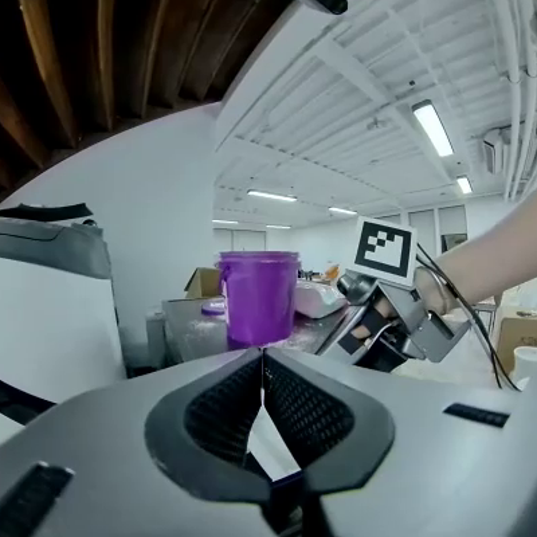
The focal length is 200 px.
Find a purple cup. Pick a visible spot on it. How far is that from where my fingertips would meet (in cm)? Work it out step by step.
Where the fingertips would meet: pixel (274, 338), depth ≈ 11.0 cm
Purple cup: pixel (261, 296), depth ≈ 34.1 cm
Forward = object depth − fingertip depth = 34.1 − 11.0 = 23.1 cm
Right of the fingertips ≈ -0.7 cm
Down from the fingertips ≈ 3.3 cm
Distance = √(forward² + right² + down²) = √(23.1² + (-0.7)² + 3.3²) = 23.3 cm
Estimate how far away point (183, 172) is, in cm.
167.2
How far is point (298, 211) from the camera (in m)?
5.06
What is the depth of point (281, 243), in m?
5.76
